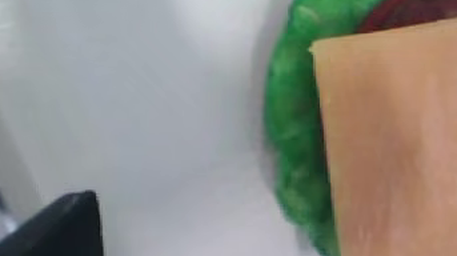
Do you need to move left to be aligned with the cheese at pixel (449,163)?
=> no
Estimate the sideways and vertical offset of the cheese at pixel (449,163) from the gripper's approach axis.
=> 4.5 cm right, 2.2 cm down.
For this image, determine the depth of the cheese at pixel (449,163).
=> About 18.3 cm.
